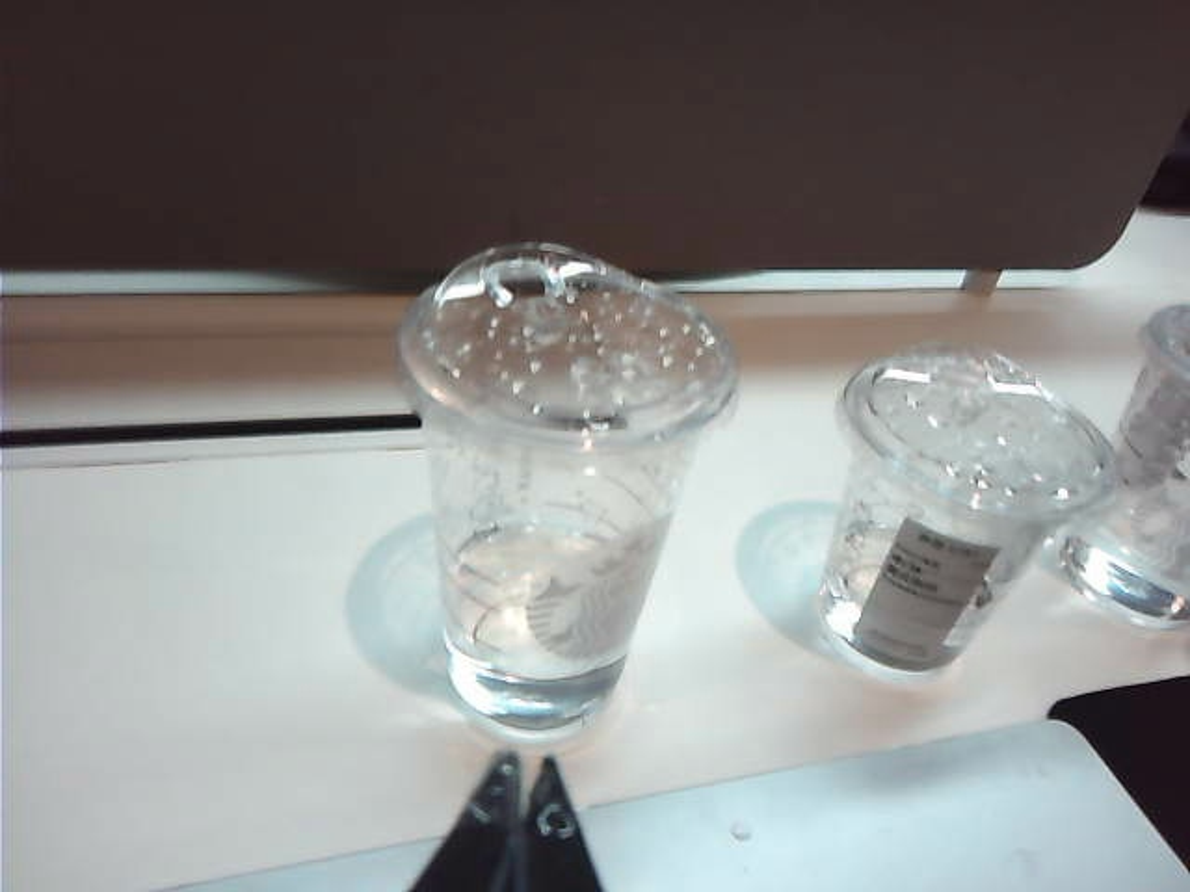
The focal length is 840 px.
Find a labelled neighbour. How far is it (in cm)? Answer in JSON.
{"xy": [958, 511], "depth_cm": 27.7}
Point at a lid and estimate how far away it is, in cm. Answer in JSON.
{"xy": [568, 346], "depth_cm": 23.1}
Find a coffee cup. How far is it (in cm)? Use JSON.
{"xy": [564, 491], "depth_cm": 22.0}
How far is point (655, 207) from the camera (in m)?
0.54
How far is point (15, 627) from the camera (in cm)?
31.1
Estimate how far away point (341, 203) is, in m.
0.49
